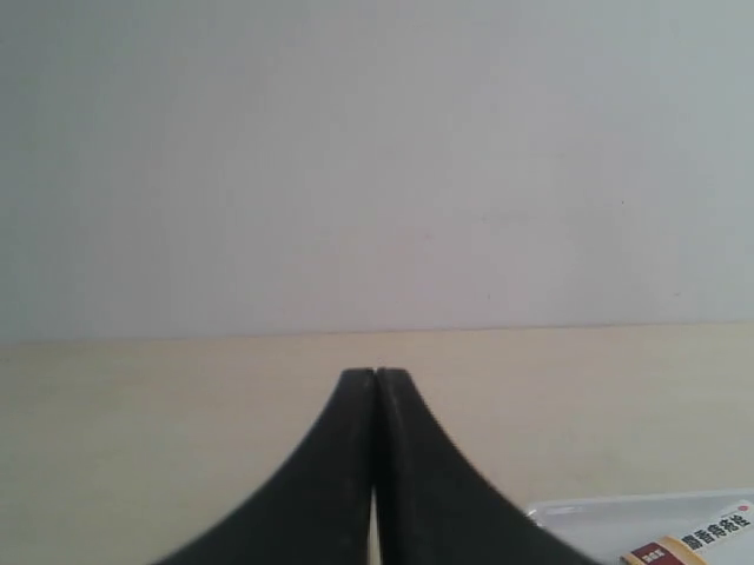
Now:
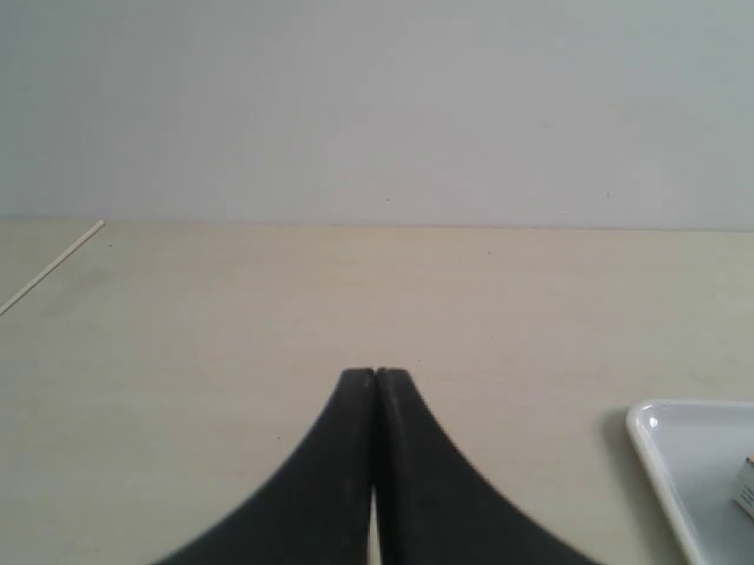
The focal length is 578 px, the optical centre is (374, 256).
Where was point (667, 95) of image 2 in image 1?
[528, 211]
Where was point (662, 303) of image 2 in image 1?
[542, 401]
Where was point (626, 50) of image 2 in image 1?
[488, 173]
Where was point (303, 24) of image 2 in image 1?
[192, 152]
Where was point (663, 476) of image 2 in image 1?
out of view
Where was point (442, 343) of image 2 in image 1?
hidden
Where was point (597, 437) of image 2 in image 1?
hidden
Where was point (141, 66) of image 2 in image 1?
[22, 193]
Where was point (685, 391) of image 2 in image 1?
[567, 490]
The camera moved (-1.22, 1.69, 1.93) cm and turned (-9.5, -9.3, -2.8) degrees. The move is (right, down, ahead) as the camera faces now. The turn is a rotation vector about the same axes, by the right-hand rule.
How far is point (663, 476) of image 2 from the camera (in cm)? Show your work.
In image 1: out of view, so can't triangulate
Depth by eye ~ 34.6 cm
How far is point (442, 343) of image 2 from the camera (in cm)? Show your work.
In image 1: hidden, so can't triangulate
Depth by eye ~ 48.5 cm
